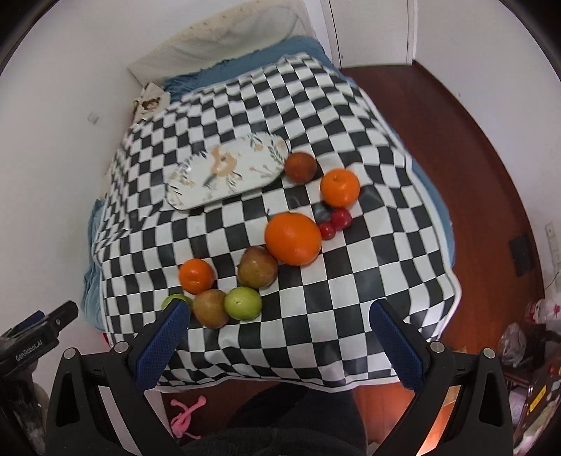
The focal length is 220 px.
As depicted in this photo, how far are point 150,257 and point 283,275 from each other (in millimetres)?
270

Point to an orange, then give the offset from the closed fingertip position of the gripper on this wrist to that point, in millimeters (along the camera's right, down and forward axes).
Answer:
(196, 275), offset (-138, 27, 214)

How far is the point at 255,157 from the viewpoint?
43.0cm

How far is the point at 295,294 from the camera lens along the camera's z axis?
31.6cm

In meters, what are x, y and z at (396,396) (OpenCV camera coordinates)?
(0.609, 0.816, 0.765)

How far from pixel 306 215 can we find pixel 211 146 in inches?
11.75

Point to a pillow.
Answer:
[224,39]

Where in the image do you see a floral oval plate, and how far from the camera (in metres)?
[228,172], 0.431 metres

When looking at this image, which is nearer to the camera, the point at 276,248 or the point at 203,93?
the point at 276,248

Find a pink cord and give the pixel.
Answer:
(186, 417)

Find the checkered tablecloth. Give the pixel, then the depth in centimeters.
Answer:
(351, 274), 29.6 centimeters

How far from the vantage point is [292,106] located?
0.433 meters

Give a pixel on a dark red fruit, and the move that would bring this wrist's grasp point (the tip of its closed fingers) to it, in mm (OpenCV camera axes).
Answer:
(299, 167), offset (33, -152, 212)

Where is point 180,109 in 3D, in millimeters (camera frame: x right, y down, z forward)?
(-277, -365, 492)

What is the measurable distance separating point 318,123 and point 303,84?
0.147 meters

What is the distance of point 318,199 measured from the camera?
347 mm

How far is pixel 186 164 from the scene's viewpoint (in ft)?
1.505

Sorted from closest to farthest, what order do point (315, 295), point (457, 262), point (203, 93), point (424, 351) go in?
point (424, 351), point (315, 295), point (203, 93), point (457, 262)

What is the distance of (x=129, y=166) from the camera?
1.537ft

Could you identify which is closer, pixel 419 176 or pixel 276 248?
pixel 276 248

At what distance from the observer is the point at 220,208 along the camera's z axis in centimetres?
38.7

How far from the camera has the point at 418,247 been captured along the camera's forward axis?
1.020ft

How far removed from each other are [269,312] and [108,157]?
1.508 m
